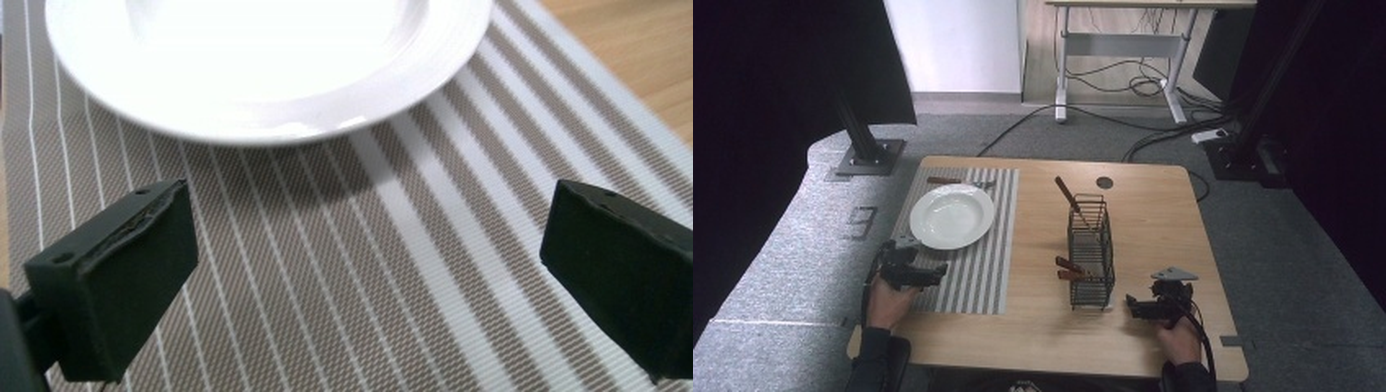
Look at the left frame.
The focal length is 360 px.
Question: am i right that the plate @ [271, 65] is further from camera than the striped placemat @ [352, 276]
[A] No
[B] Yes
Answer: B

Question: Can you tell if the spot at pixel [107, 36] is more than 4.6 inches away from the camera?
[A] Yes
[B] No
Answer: A

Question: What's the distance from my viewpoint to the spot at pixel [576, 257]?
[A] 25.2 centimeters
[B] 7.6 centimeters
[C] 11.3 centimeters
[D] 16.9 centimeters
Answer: B

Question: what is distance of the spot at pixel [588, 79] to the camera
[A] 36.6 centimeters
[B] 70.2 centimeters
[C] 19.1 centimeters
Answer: C

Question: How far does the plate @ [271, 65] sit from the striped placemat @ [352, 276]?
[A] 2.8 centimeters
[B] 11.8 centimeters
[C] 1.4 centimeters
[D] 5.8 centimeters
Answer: B

